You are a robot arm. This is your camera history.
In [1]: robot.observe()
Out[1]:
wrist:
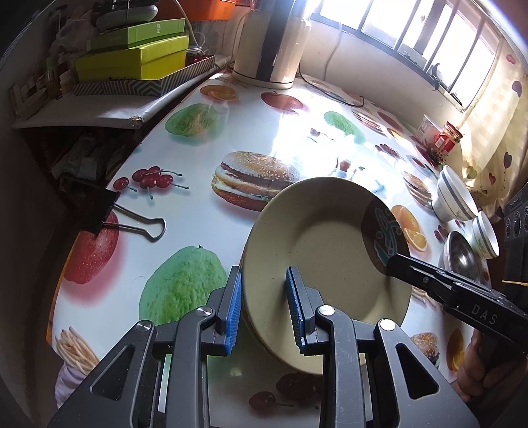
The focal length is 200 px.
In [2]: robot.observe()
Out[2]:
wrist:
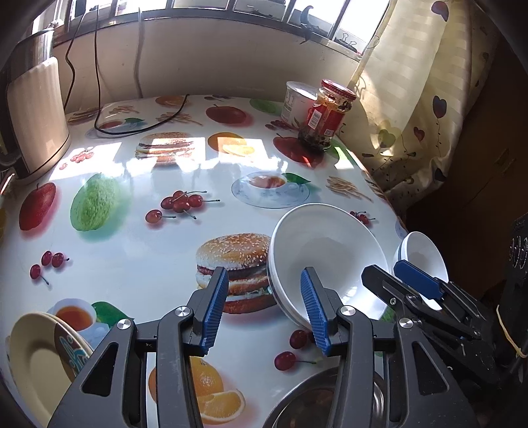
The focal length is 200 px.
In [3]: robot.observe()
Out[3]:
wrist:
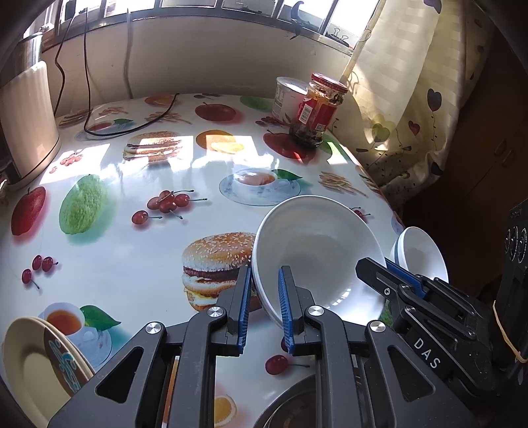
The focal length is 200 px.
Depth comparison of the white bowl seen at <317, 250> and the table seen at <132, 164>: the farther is the table.
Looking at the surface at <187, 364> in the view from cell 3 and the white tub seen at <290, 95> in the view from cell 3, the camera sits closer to the surface at <187, 364> in the view from cell 3.
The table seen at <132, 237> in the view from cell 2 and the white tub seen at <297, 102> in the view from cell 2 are 36.1 cm apart.
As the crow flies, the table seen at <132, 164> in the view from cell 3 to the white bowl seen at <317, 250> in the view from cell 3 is 24.7 cm.
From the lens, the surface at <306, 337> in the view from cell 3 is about 6.6 cm away.
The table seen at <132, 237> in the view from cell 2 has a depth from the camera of 17.7 cm.
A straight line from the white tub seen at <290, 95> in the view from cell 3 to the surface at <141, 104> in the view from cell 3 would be 30.9 cm long.
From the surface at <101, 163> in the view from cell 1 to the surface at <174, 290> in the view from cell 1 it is 56.2 cm.
